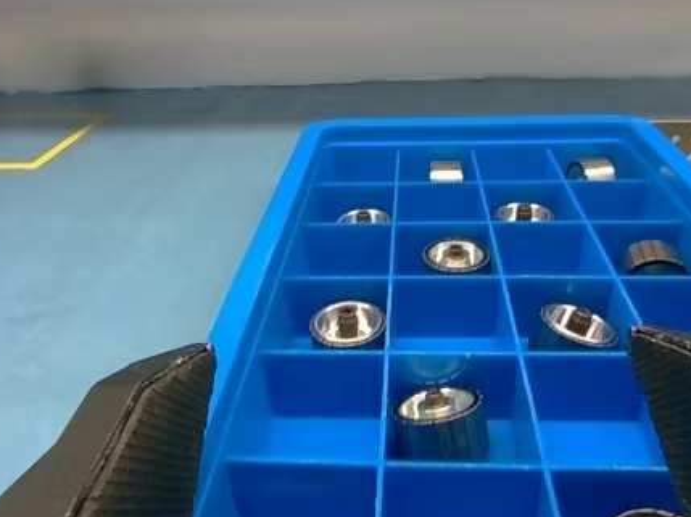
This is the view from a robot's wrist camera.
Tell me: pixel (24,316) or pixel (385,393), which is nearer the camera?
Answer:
Pixel (385,393) is nearer the lens.
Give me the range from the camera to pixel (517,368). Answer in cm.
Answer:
Around 25.3 centimetres.
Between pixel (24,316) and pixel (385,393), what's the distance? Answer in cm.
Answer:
Close to 23.5 centimetres.
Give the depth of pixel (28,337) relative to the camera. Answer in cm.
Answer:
Looks like 34.8 centimetres.
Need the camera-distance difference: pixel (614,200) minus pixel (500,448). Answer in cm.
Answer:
Pixel (614,200) is 14.8 centimetres farther back.
